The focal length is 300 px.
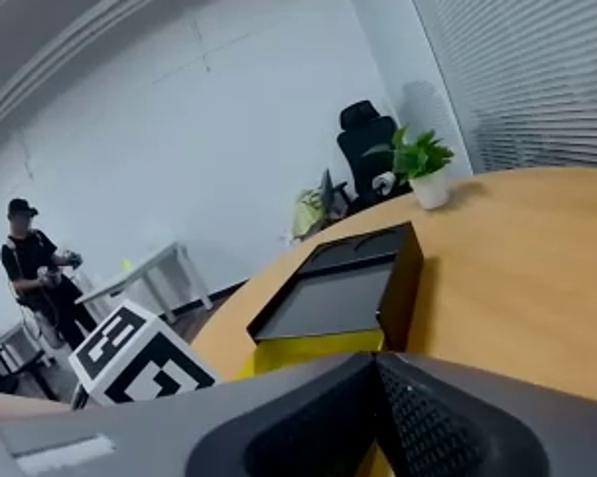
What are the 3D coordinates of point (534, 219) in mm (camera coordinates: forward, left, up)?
(425, -419, 23)

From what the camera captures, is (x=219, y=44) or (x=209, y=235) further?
(x=209, y=235)

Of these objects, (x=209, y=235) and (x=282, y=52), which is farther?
(x=209, y=235)

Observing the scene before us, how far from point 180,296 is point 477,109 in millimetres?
3181

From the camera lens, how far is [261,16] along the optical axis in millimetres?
2258

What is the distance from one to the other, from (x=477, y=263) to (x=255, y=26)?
2.758m

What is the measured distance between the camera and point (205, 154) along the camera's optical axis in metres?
2.716

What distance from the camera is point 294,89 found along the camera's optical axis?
2.422m

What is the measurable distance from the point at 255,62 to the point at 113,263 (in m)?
2.527

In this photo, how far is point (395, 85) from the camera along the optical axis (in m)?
1.868

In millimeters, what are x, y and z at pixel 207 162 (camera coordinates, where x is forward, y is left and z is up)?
(2736, 850, 677)

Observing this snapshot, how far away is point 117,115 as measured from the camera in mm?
2708

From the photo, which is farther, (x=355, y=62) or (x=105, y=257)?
(x=105, y=257)

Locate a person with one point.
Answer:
(38,265)

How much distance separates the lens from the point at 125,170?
286.2 centimetres

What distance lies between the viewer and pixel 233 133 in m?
2.621

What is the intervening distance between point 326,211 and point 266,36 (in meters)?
1.643

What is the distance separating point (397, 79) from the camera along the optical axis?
1.755 m
